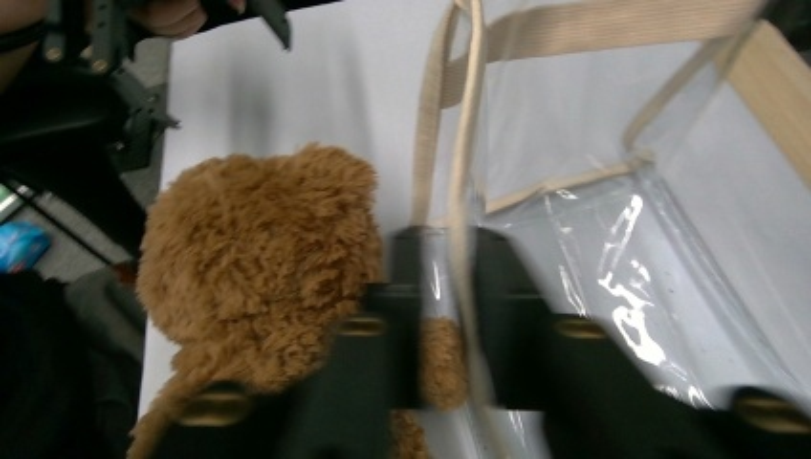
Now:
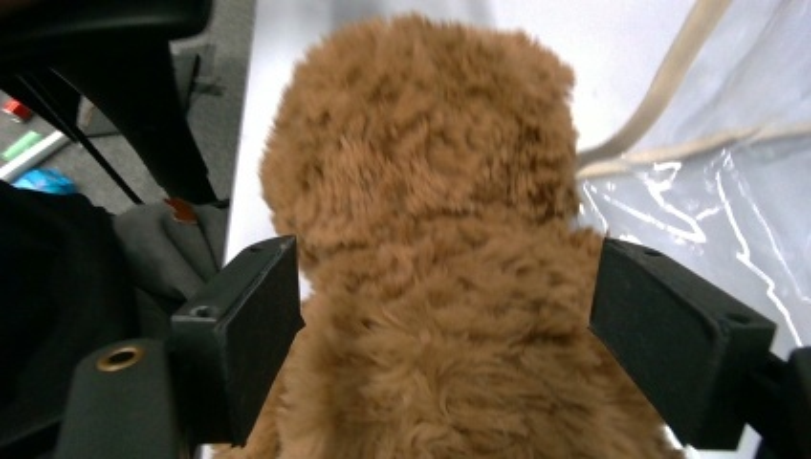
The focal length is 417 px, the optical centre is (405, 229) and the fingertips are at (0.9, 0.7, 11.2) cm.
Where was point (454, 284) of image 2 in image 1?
[243, 369]
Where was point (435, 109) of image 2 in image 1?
[230, 246]
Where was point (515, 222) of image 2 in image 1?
[292, 318]
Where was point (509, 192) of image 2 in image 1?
[296, 292]
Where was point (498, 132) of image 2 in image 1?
[279, 253]
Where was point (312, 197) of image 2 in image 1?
[165, 307]
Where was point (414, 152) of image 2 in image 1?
[218, 277]
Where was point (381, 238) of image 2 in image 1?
[205, 336]
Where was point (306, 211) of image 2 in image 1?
[163, 315]
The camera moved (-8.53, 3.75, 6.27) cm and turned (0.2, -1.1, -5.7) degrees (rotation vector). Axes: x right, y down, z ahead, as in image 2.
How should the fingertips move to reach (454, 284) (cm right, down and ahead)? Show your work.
Match in image 1: (243, 369)
Lens distortion: small
Corrected for the turn = (243, 369) rotated by (-0.2, 1.1, 5.7) degrees = (239, 353)
Shift in x = 239 - 454 = -215 px
Pixels from centre = 239 - 405 = -166 px
Depth = (focal length * move right - pixels from centre * move ahead) / shift = (417 * (-8.53) - (-166) * 6.27) / (-215) = (-3557.01 - (-1040.82)) / (-215) = -2516.19 / (-215) = 11.7 cm
Right of the camera = (x - centre x) * depth / focal length = (454 - 405) * 11.7 / 417 = 1.4 cm
Down from the camera = (y - centre y) * depth / focal length = (284 - 229) * 11.7 / 417 = 1.5 cm
From the fingertips = (right, down, depth) - fingertips = (1.4, 1.5, 11.7) - (0.9, 0.7, 11.2) = (0.5, 0.8, 0.5) cm
Between the fingers? yes
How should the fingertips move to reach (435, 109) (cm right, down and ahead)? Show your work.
Match in image 1: (230, 246)
Lens distortion: small
Corrected for the turn = (230, 246) rotated by (-0.2, 1.1, 5.7) degrees = (238, 230)
Shift in x = 238 - 435 = -197 px
Pixels from centre = 238 - 405 = -167 px
Depth = (focal length * move right - pixels from centre * move ahead) / shift = (417 * (-8.53) - (-167) * 6.27) / (-197) = (-3557.01 - (-1047.09)) / (-197) = -2509.92 / (-197) = 12.7 cm
Right of the camera = (x - centre x) * depth / focal length = (435 - 405) * 12.7 / 417 = 0.9 cm
Down from the camera = (y - centre y) * depth / focal length = (109 - 229) * 12.7 / 417 = -3.7 cm
From the fingertips = (right, down, depth) - fingertips = (0.9, -3.7, 12.7) - (0.9, 0.7, 11.2) = (0.0, -4.4, 1.5) cm
Between the fingers? no
